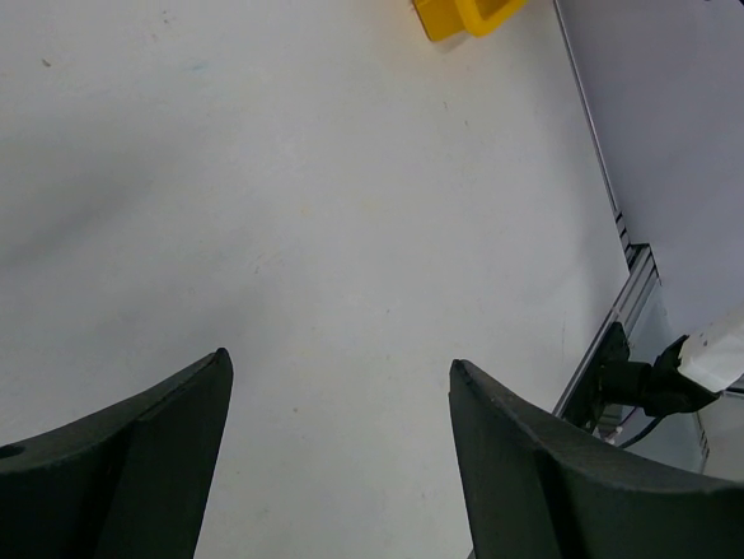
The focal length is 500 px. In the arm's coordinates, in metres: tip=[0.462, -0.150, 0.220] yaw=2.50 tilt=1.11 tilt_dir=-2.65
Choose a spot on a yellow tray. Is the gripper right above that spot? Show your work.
Yellow tray: pixel (444, 18)
Spot straight below the gripper: (137, 351)
Offset right in the image ~ 0.249 m
Offset up in the image ~ 0.310 m
Image right, in the arm's axes = (cos(yaw), sin(yaw)) = (cos(2.50), sin(2.50)) = (-0.801, 0.598)
Image up, in the arm's axes = (-sin(yaw), cos(yaw)) = (-0.598, -0.801)
Move = offset right * image right + offset up * image up = 0.249 * (-0.801, 0.598) + 0.310 * (-0.598, -0.801) = (-0.385, -0.099) m
Target = tip + move = (0.462, -0.150) + (-0.385, -0.099) = (0.077, -0.249) m
Distance to move = sqrt((-0.385)**2 + (-0.099)**2) = 0.398 m
Lined up (within 0.02 m)? 0.398 >= 0.02, so no
